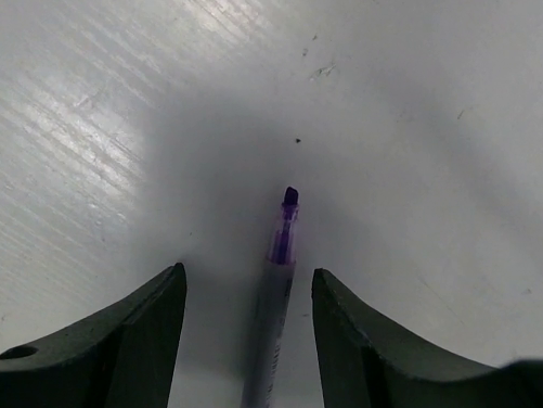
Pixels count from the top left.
Query: Is the spot at pixel (336,287) further away from the camera than the grey-purple pen at (272,310)? (yes/no)
Result: No.
Query: Camera-to-spot at pixel (203,90) range, in cm? Round it.
Result: I'd estimate 13cm.
Query: Compute the depth difference, the spot at pixel (399,293) minus the spot at pixel (27,352). I need it in cm. Round it.
Result: That's about 9cm.
Query: Can you tell how far the spot at pixel (137,330) is from the camera, in cm? Round it.
Result: It's about 9cm away.
Query: Along the viewing direction, how far away is the spot at pixel (152,288), in cm? Round it.
Result: Maybe 12cm.
Query: please estimate depth for the spot at pixel (26,149)
I need it in cm. Round it.
Result: Its depth is about 13cm.
Query: How far apart are the grey-purple pen at (272,310) and the spot at pixel (26,149) in real space, point to point, in cm? Round it.
Result: approx 10cm
